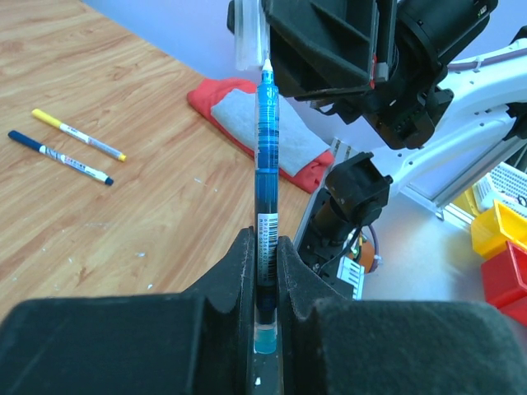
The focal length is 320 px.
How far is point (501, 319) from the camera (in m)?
0.03
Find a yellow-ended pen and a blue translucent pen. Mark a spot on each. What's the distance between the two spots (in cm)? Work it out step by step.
Yellow-ended pen: at (39, 114), depth ≈ 45.0 cm
Blue translucent pen: at (266, 152), depth ≈ 12.7 cm
Difference across the image ≈ 34.0 cm
Depth difference = 45.0 - 12.7 = 32.3 cm
Total distance = √(difference across the image² + depth difference²) = √(34.0² + 32.3²) = 46.9 cm
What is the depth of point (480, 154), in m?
0.68
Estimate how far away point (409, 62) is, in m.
0.27
